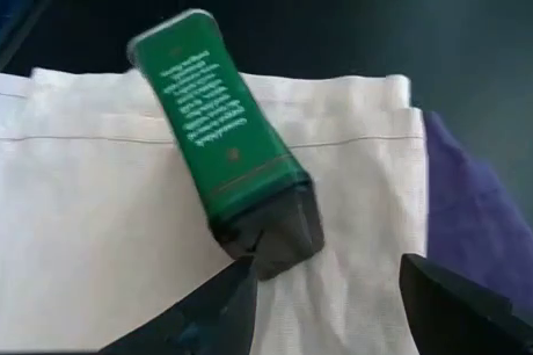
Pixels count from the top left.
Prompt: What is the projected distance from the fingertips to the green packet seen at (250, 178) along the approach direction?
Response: 0.9 cm

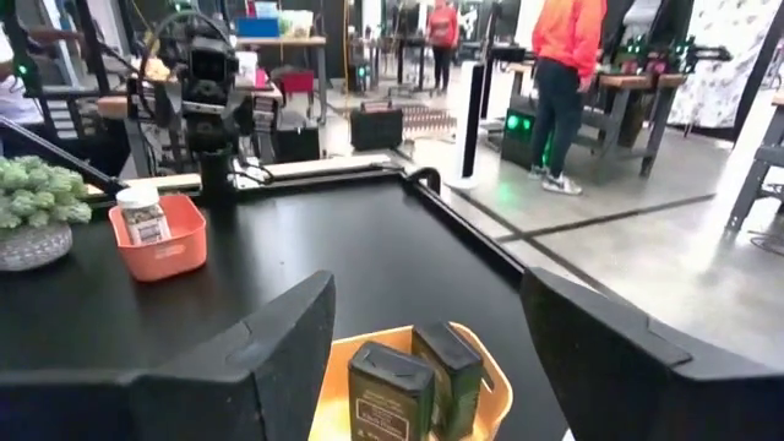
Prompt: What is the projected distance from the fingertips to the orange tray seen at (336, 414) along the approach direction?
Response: 17.8 cm

